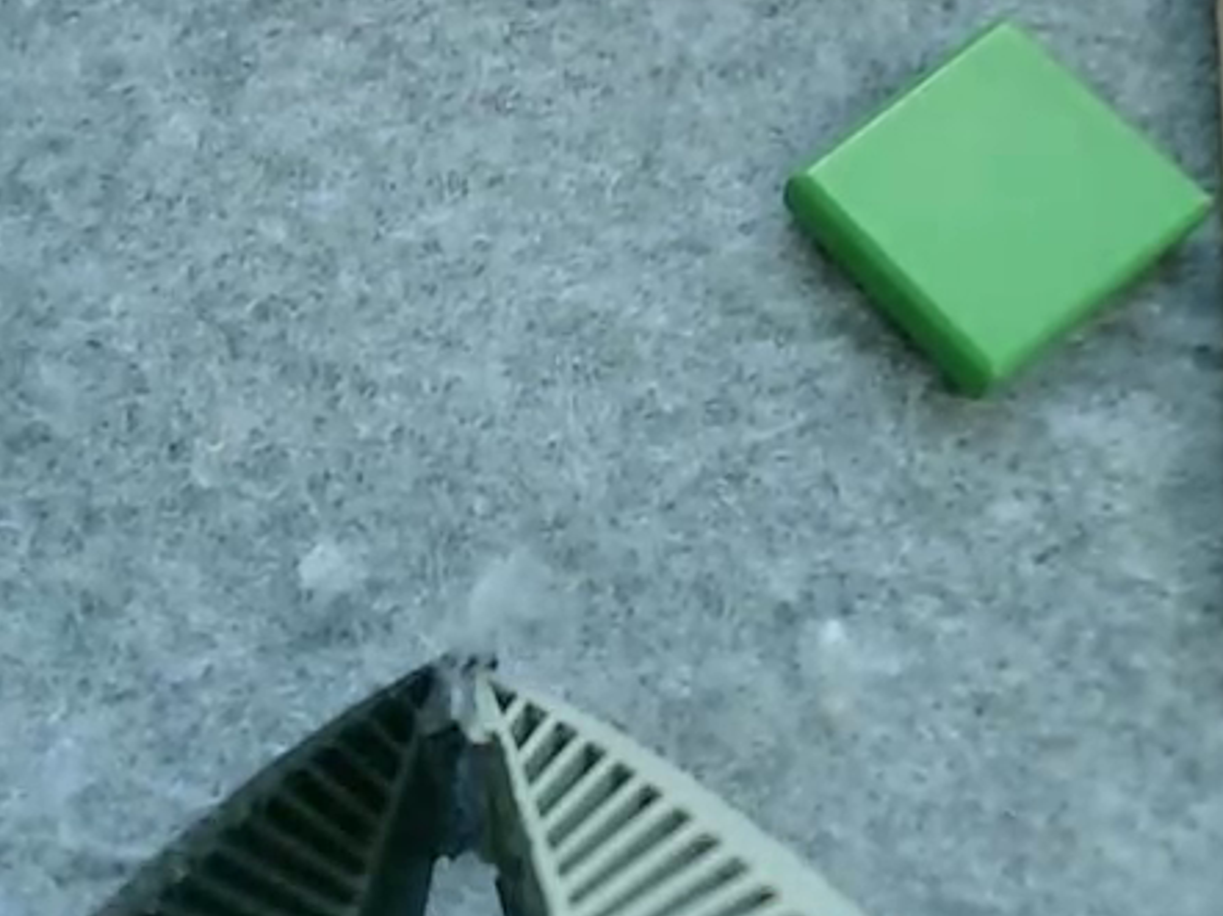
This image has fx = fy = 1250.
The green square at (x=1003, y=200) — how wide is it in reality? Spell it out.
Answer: Four centimetres
